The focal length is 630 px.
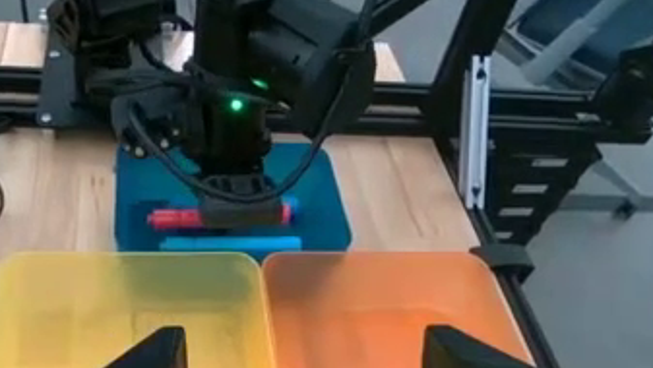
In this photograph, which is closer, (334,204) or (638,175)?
(334,204)

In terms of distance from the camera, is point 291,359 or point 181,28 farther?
point 181,28

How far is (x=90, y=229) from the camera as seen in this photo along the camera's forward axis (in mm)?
529

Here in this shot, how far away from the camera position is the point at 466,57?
66.9 centimetres

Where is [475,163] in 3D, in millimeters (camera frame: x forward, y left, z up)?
(673, -151, 19)

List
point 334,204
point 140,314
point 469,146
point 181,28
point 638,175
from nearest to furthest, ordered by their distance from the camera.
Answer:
point 140,314
point 334,204
point 469,146
point 181,28
point 638,175

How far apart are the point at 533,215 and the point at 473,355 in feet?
2.642

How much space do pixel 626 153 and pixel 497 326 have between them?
2099 millimetres

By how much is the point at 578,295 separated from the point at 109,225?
1572 millimetres

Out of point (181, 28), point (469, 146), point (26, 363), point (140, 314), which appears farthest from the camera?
point (181, 28)

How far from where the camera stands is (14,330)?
1.397 ft

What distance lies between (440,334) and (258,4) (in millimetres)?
315

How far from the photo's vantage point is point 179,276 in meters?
0.463

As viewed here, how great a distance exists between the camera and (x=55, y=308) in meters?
0.453

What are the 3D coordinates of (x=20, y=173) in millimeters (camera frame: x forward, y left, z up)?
(556, 284, 11)

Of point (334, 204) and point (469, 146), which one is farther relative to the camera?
point (469, 146)

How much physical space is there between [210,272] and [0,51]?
0.398 m

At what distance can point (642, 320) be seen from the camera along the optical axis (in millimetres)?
1796

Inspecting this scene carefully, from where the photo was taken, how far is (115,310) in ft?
1.547

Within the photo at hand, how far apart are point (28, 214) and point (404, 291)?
33.1 cm

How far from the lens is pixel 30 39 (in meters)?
0.693

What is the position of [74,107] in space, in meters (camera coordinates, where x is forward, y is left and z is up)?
(0.602, 0.248, 0.075)

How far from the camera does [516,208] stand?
2.761 ft
